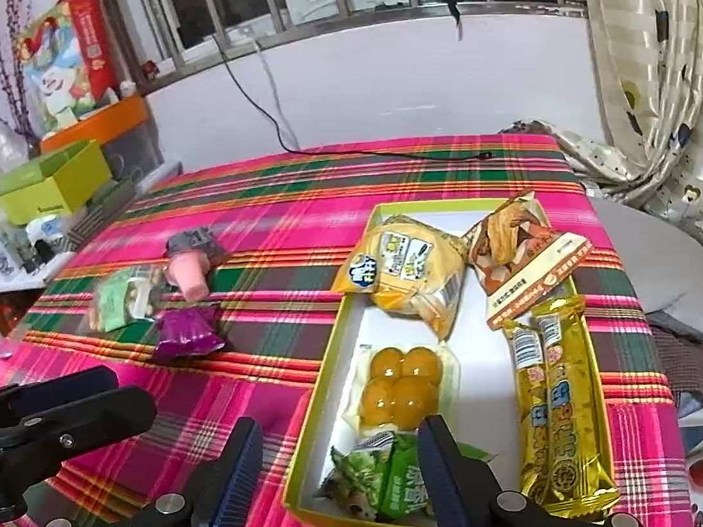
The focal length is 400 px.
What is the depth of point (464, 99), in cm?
65.3
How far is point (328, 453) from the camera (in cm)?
21.8
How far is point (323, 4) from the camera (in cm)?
63.7
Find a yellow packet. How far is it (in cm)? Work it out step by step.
Position in the image: (404, 261)
Endpoints: (356, 247), (459, 293)
Size in pixels = √((459 − 356)² + (293 − 247)²) = 113 px
True size ≈ 7.6 cm
Depth = focal length × true size ÷ size in pixels = 400 × 7.6 ÷ 113 = 26.9 cm
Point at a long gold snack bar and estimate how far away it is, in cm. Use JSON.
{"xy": [580, 488], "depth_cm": 13.2}
